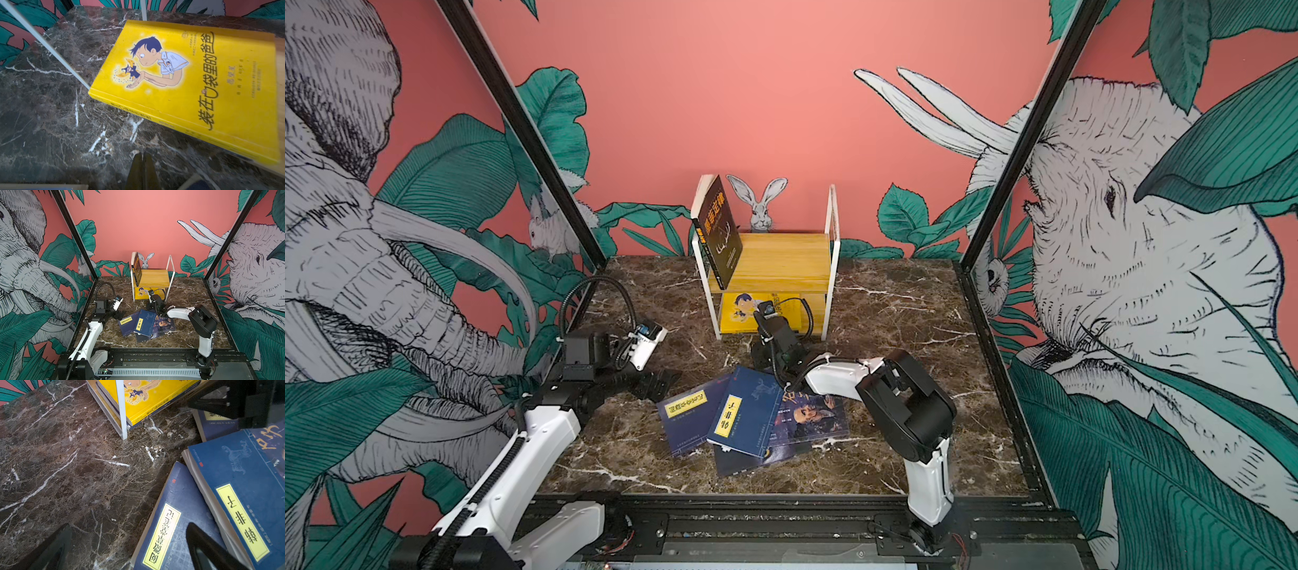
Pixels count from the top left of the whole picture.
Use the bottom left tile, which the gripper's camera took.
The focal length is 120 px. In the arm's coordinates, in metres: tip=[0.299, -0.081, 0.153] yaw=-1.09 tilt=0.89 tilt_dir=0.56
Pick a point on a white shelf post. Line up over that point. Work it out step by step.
White shelf post: at (121, 397)
Spot straight below the gripper: (133, 523)
Gap right in the picture ~ -0.009 m
Gap up in the picture ~ 0.168 m
Picture right, in the arm's axes = (cos(yaw), sin(yaw)) = (cos(-1.09), sin(-1.09)) = (0.462, -0.887)
Picture up, in the arm's axes = (-sin(yaw), cos(yaw)) = (0.887, 0.462)
Move = gap right * picture right + gap up * picture up = -0.009 * (0.462, -0.887) + 0.168 * (0.887, 0.462) = (0.145, 0.086) m
Target = tip + move = (0.299, -0.081) + (0.145, 0.086) = (0.444, 0.005) m
Length of the move = sqrt(0.145**2 + 0.086**2) = 0.169 m
Lined up already (within 0.02 m)? 0.169 >= 0.02, so no
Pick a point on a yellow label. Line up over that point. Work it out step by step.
Yellow label: at (162, 534)
Spot straight below the gripper: (133, 523)
Gap right in the picture ~ 0.048 m
Gap up in the picture ~ -0.015 m
Picture right, in the arm's axes = (cos(yaw), sin(yaw)) = (cos(-1.09), sin(-1.09)) = (0.462, -0.887)
Picture up, in the arm's axes = (-sin(yaw), cos(yaw)) = (0.887, 0.462)
Move = gap right * picture right + gap up * picture up = 0.048 * (0.462, -0.887) + (-0.015) * (0.887, 0.462) = (0.009, -0.050) m
Target = tip + move = (0.299, -0.081) + (0.009, -0.050) = (0.308, -0.131) m
Length of the move = sqrt(0.009**2 + (-0.050)**2) = 0.051 m
Lined up already (within 0.02 m)? 0.051 >= 0.02, so no
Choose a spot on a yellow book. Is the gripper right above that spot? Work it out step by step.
Yellow book: at (153, 388)
Spot straight below the gripper: (133, 523)
Gap right in the picture ~ 0.054 m
Gap up in the picture ~ 0.247 m
Picture right, in the arm's axes = (cos(yaw), sin(yaw)) = (cos(-1.09), sin(-1.09)) = (0.462, -0.887)
Picture up, in the arm's axes = (-sin(yaw), cos(yaw)) = (0.887, 0.462)
Move = gap right * picture right + gap up * picture up = 0.054 * (0.462, -0.887) + 0.247 * (0.887, 0.462) = (0.244, 0.066) m
Target = tip + move = (0.299, -0.081) + (0.244, 0.066) = (0.543, -0.015) m
Length of the move = sqrt(0.244**2 + 0.066**2) = 0.253 m
Lined up (within 0.02 m)? 0.253 >= 0.02, so no
